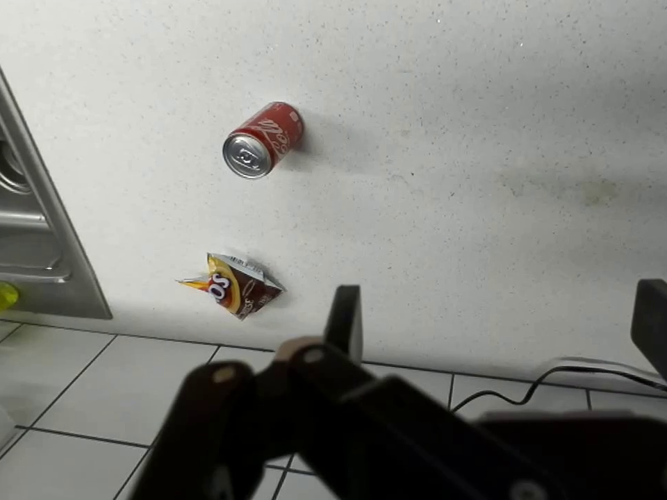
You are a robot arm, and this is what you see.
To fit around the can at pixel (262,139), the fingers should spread 5 cm.
